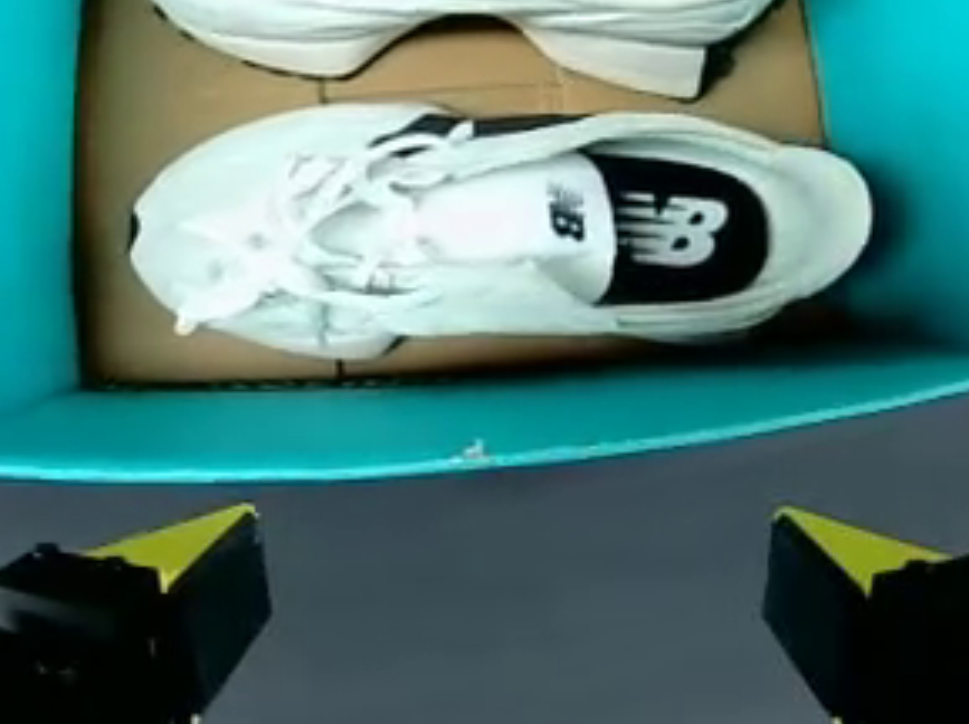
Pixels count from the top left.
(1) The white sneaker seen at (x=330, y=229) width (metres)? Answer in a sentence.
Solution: To fit around the white sneaker seen at (x=330, y=229), the fingers should spread 0.073 metres.
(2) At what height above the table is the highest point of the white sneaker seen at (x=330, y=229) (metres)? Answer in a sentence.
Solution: Measured up from the table, the highest point of the white sneaker seen at (x=330, y=229) is at 0.107 metres.
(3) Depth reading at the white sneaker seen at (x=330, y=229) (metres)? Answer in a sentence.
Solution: The distance between the lens and the white sneaker seen at (x=330, y=229) is 0.239 metres.
